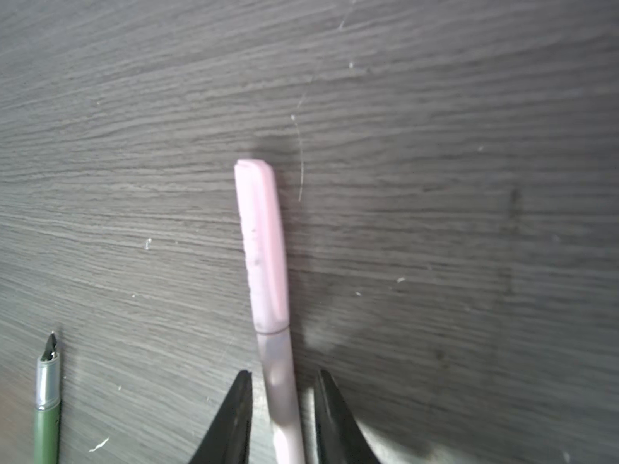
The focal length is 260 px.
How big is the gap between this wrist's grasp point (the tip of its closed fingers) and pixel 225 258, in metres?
0.051

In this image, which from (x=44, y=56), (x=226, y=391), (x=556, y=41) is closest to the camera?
(x=556, y=41)

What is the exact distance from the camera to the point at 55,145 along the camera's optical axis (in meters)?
0.136

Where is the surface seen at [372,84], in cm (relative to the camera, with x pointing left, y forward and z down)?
(-1.9, 8.5, -4.4)

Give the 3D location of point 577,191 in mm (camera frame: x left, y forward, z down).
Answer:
(-67, 72, -9)

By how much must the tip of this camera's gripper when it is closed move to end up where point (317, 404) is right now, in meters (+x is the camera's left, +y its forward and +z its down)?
(-0.010, -0.007, 0.002)

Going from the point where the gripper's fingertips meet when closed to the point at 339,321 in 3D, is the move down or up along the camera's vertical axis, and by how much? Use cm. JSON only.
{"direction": "up", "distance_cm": 2.2}

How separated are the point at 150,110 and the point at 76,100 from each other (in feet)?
0.179

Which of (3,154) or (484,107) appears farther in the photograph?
(3,154)

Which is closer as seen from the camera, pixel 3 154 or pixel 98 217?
pixel 98 217

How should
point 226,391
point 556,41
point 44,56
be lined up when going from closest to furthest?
point 556,41
point 226,391
point 44,56

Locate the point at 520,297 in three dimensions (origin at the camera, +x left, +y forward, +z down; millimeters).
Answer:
(-57, 77, 17)

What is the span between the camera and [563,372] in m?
0.075

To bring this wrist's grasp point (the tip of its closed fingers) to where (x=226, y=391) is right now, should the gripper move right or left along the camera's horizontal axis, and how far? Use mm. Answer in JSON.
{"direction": "left", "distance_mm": 29}

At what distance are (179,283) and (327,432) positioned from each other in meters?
0.082

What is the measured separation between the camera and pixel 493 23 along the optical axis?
7.5cm

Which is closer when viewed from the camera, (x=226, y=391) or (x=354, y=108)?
(x=354, y=108)

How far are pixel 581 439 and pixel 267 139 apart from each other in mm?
122

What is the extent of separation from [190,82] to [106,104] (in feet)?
0.175

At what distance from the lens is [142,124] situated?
0.115 m

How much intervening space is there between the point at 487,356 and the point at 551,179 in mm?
48

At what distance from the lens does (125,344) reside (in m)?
0.127

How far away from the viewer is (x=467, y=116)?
78mm

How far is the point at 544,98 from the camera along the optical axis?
7.3 cm

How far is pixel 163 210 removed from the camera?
0.373 feet

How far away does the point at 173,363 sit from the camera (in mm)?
118

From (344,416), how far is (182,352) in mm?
83
